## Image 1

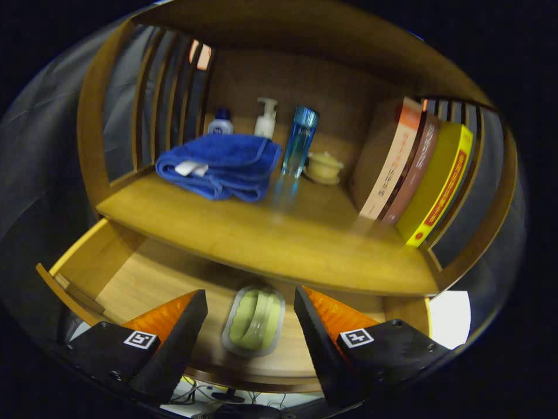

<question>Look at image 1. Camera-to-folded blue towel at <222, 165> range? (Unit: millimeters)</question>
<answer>264 mm</answer>
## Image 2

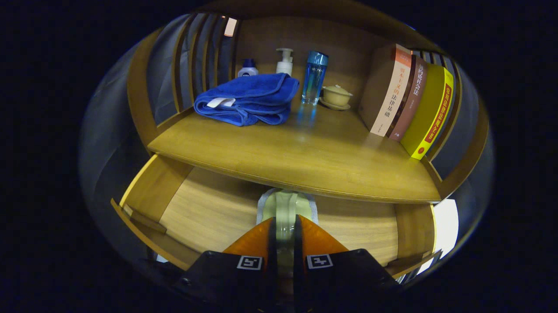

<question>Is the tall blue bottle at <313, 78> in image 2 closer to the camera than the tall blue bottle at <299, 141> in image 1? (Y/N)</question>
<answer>Y</answer>
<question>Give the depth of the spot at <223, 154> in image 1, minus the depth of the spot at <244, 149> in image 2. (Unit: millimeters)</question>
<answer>89 mm</answer>
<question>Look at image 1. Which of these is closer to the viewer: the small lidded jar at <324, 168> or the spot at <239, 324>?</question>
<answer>The spot at <239, 324></answer>
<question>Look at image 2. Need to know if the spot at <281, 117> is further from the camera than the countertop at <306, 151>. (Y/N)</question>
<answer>Y</answer>
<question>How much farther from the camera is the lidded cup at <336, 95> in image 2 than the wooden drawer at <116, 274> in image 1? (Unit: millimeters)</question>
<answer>109 mm</answer>
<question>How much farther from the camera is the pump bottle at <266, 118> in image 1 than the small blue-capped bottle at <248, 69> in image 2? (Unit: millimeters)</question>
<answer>56 mm</answer>
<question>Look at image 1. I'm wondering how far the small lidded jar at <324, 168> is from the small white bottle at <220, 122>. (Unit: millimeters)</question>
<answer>273 mm</answer>
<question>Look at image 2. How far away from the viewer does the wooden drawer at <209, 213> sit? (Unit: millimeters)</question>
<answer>212 mm</answer>
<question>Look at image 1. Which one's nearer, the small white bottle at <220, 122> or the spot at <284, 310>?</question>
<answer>The spot at <284, 310></answer>
